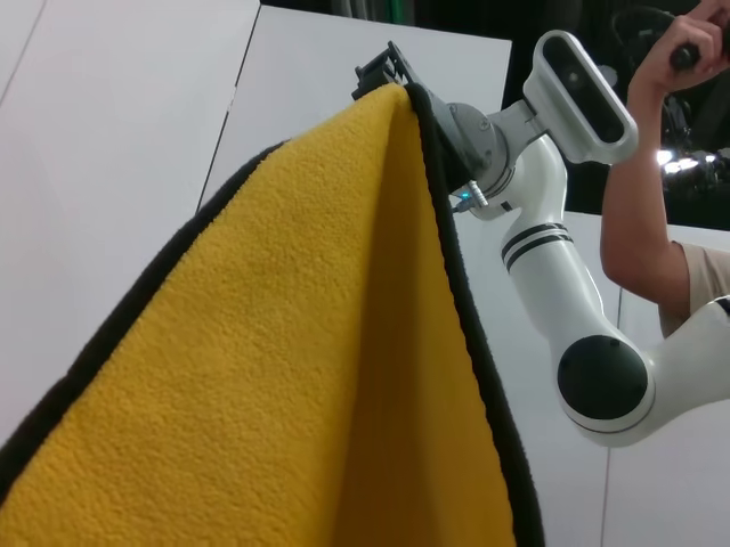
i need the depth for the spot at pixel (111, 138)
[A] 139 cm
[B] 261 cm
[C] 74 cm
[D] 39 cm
[C]
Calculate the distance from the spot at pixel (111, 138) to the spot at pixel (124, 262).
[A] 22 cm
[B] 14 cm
[B]
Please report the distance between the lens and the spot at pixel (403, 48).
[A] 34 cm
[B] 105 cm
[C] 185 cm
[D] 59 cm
[B]
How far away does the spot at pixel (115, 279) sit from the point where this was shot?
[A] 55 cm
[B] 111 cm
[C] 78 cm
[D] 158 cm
[C]
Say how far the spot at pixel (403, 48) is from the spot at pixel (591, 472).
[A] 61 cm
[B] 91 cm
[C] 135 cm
[B]
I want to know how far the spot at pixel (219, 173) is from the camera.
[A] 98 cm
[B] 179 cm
[A]
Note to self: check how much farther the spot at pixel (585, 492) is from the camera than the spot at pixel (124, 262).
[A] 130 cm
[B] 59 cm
[B]
